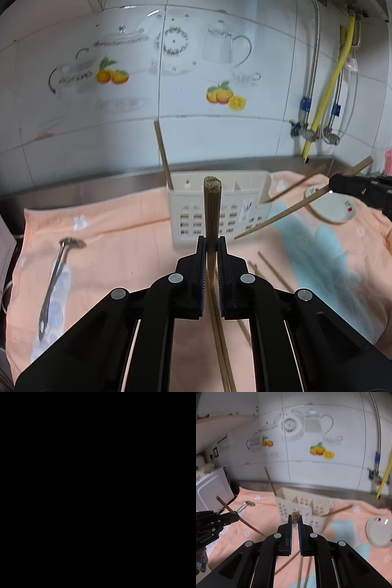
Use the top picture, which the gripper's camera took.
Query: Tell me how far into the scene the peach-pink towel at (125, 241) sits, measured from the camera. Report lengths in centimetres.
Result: 36.6 centimetres
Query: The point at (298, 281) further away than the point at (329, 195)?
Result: no
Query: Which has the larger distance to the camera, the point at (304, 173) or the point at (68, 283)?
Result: the point at (304, 173)
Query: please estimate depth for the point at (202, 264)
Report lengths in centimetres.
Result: 9.1 centimetres
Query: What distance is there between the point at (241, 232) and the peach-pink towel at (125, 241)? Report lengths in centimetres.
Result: 23.9 centimetres
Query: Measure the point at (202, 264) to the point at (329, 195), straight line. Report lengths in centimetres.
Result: 60.9 centimetres
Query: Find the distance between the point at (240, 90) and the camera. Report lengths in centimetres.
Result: 36.3 centimetres
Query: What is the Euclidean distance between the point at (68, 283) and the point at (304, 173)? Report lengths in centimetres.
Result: 70.5 centimetres
